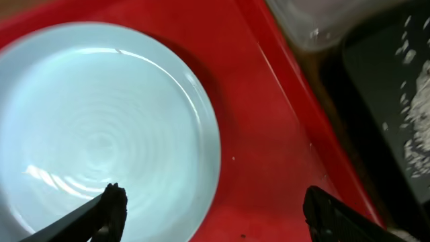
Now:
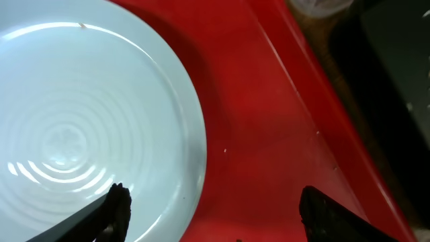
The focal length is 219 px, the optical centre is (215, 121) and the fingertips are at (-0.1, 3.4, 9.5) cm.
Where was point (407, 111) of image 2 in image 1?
[379, 130]
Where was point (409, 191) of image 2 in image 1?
[384, 194]
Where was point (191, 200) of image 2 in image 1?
[205, 199]
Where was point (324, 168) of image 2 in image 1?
[316, 174]
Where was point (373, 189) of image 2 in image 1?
[355, 192]
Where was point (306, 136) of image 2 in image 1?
[300, 147]
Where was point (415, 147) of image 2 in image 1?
[386, 158]
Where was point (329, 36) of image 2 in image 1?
[320, 67]
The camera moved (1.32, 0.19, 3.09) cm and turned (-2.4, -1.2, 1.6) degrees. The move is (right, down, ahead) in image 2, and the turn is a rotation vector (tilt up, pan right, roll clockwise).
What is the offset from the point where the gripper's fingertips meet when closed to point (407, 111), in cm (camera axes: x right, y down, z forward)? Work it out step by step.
Same point in image 1: (379, 130)
Lens distortion: small
Corrected for the turn = (379, 130) rotated by (2.4, 1.2, -1.6) degrees = (386, 116)
Parallax in x = 386 − 407 = -21 px
Pixels from centre = 386 − 215 = 171 px
Depth = (focal length × move right − pixels from centre × move ahead) ÷ parallax = (219 × 1.32 − 171 × 3.09) ÷ (-21) = (289.08 − 528.39) ÷ (-21) = -239.31 ÷ (-21) = 11.4 cm
Right of the camera ≈ 10.2 cm
Down from the camera ≈ -0.5 cm
From the fingertips = (right, down, depth) − fingertips = (10.2, -0.5, 11.4) − (-0.1, 3.4, 9.5) = (10.3, -3.9, 1.9) cm
If I closed now, would that point be between the fingertips? no
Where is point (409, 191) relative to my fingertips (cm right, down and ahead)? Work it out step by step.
Same point in image 1: (384, 194)
Lens distortion: small
Corrected for the turn = (384, 194) rotated by (2.4, 1.2, -1.6) degrees = (391, 180)
Parallax in x = 391 − 409 = -18 px
Pixels from centre = 391 − 215 = 176 px
Depth = (focal length × move right − pixels from centre × move ahead) ÷ parallax = (219 × 1.32 − 176 × 3.09) ÷ (-18) = (289.08 − 543.84) ÷ (-18) = -254.76 ÷ (-18) = 14.2 cm
Right of the camera ≈ 12.8 cm
Down from the camera ≈ 4.6 cm
From the fingertips = (right, down, depth) − fingertips = (12.8, 4.6, 14.2) − (-0.1, 3.4, 9.5) = (12.9, 1.2, 4.7) cm
If I closed now, would that point be between the fingertips? no
